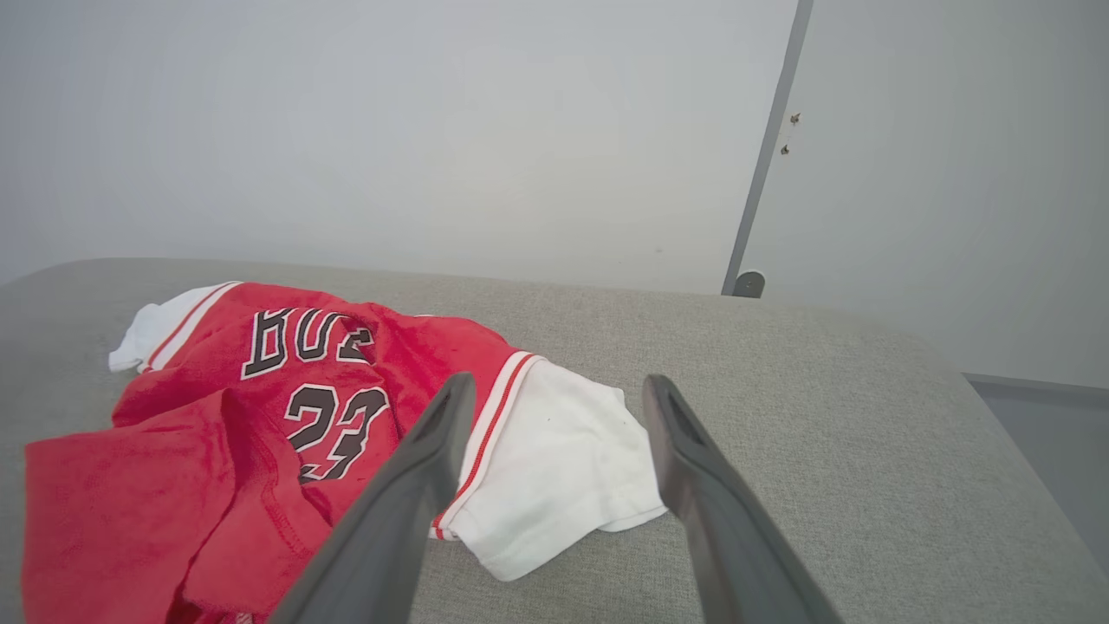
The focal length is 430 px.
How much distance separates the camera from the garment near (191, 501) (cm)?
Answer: 21.6 centimetres.
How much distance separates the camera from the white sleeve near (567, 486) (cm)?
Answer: 23.1 centimetres.
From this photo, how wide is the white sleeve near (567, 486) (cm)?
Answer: I'd estimate 9.0 centimetres.
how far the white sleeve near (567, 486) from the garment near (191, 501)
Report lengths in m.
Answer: About 0.196 metres.
